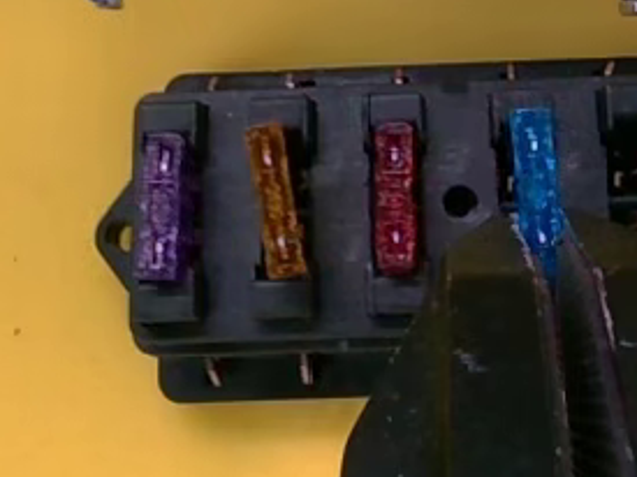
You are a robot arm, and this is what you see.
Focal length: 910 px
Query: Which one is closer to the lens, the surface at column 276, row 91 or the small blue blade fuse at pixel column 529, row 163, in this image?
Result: small blue blade fuse at pixel column 529, row 163
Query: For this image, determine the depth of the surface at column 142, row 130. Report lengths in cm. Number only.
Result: 12.5
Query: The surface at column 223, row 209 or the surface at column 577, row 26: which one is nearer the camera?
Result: surface at column 223, row 209
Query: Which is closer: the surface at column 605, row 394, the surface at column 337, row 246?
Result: surface at column 605, row 394
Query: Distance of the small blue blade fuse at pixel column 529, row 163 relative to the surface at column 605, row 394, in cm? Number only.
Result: 4.5
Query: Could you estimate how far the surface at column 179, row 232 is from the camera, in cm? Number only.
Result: 11.9
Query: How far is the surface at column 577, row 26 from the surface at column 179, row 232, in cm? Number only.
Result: 7.4
